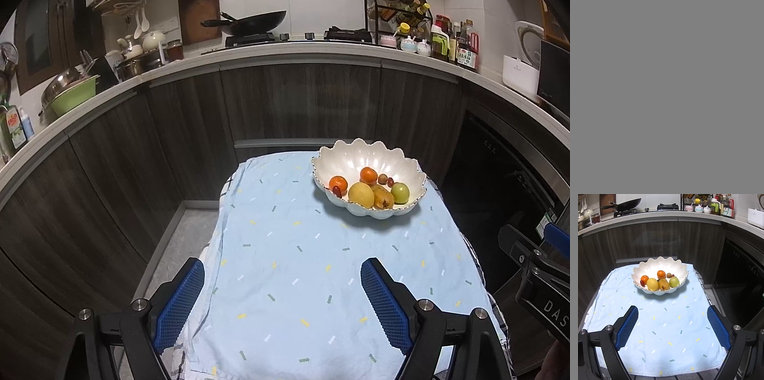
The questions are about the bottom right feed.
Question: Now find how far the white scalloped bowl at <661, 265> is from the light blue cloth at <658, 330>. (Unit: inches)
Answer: 15.2 in

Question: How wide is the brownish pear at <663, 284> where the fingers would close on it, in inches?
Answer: 2.0 in

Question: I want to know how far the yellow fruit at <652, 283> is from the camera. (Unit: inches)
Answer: 17.9 in

